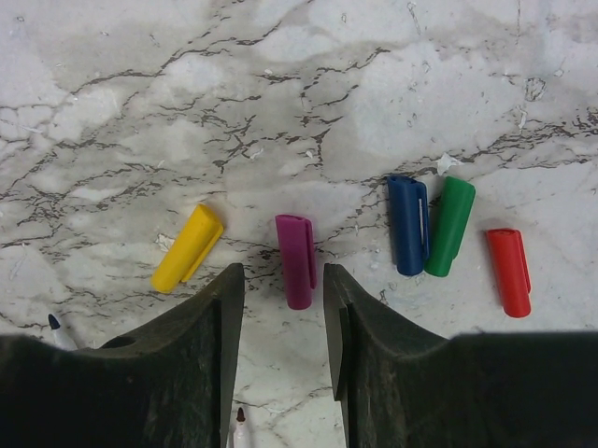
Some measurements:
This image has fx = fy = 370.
If this picture were rotated 180 degrees, would the stubby purple cap seen at (297,259) end up to the left or right of the green cap seen at (449,226)?
Right.

True or false: from the camera, it is false that the green cap seen at (449,226) is left of the stubby purple cap seen at (297,259)?
True.

